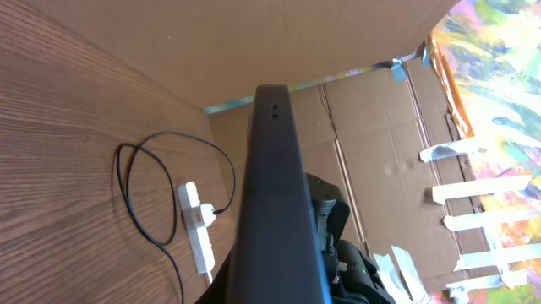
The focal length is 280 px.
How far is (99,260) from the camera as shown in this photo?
0.346 m

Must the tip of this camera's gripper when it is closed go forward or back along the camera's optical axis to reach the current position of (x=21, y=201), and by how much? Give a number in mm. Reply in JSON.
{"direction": "forward", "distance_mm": 176}

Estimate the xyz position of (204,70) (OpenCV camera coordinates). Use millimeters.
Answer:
(-161, -199, 664)

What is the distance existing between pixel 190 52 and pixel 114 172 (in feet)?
0.937

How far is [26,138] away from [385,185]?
0.944m

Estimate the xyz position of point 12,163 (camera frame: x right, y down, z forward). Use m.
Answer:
(-0.260, 0.011, 0.273)

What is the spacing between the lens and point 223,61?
25.12 inches

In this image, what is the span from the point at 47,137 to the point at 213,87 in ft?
1.646

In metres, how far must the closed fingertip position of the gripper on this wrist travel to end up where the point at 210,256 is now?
0.026

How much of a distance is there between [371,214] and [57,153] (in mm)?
898

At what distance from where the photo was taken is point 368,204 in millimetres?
959

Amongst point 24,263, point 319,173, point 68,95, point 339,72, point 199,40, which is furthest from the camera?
point 319,173

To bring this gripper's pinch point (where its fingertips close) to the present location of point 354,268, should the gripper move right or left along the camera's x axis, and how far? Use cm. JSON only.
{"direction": "right", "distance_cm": 8.4}

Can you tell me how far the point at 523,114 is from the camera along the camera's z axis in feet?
3.033

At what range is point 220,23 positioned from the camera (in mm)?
494

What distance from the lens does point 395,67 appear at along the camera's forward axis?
98.0cm

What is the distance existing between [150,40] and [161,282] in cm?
42.5

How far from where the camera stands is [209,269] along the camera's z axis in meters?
0.069

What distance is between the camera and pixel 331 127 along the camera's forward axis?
0.994 meters

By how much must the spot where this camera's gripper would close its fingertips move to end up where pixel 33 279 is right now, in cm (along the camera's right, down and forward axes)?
(-22.9, 9.0, 16.8)

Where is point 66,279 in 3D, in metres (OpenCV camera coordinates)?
(-0.223, 0.138, 0.296)

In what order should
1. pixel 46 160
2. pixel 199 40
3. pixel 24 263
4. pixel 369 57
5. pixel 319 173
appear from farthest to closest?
pixel 319 173, pixel 369 57, pixel 199 40, pixel 46 160, pixel 24 263

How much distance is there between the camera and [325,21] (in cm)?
57.7

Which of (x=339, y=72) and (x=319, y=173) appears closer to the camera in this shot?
(x=339, y=72)

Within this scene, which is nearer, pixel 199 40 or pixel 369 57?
pixel 199 40

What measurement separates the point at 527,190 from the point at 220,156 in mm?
1059

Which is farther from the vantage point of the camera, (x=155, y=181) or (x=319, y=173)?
(x=319, y=173)
